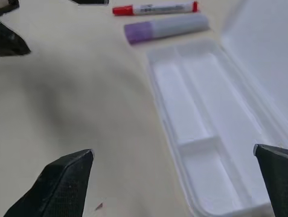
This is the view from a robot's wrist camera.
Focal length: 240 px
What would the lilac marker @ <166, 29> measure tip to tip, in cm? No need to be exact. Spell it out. eleven centimetres
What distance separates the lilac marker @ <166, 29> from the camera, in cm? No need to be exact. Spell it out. thirty-one centimetres
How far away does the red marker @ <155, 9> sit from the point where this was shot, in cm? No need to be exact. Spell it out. thirty-five centimetres
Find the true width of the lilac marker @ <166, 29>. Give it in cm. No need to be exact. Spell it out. three centimetres
